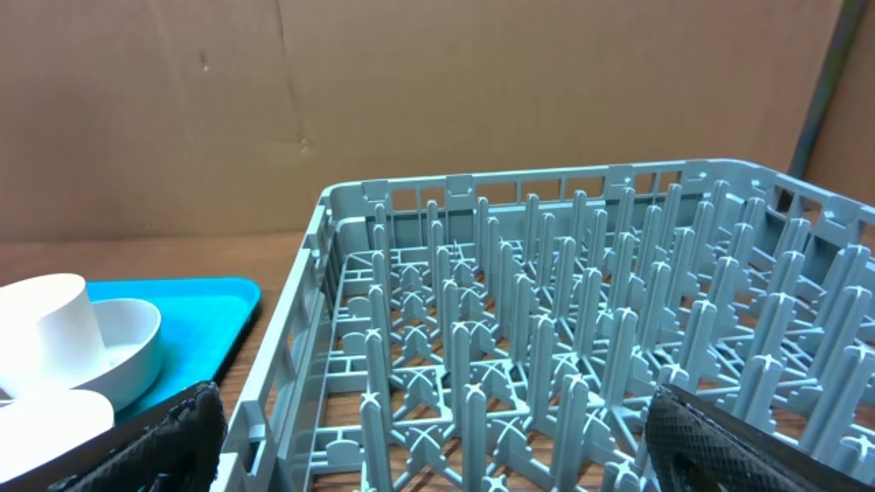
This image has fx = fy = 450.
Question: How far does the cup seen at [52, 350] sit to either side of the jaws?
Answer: left by 10.5 inches

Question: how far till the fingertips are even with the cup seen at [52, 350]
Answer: 6.8 inches

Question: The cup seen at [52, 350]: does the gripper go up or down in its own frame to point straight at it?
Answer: down

